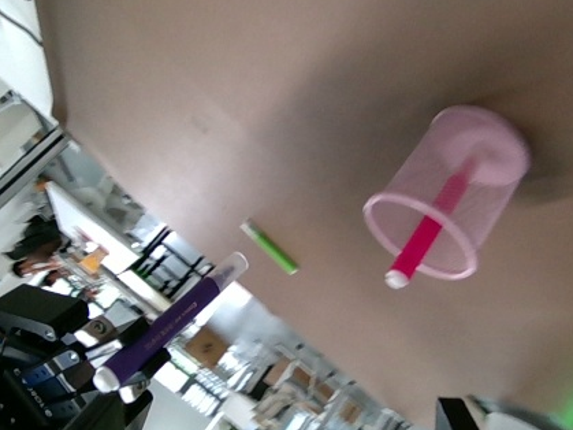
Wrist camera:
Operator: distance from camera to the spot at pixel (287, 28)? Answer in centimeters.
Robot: About 45 cm.
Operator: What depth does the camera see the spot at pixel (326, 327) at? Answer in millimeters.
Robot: 1191 mm or so.
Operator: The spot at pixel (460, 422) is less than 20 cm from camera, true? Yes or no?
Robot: Yes.
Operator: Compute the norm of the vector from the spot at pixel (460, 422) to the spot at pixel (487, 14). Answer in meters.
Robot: Looks like 0.27 m.
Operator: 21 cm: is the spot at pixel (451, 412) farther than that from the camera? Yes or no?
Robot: No.
